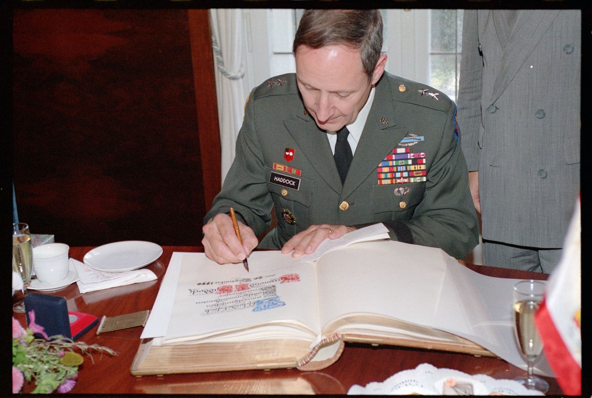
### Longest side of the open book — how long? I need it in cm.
Probably 65cm.

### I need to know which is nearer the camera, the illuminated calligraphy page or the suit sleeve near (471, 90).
The illuminated calligraphy page is closer.

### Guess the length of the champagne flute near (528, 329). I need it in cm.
Probably 18cm.

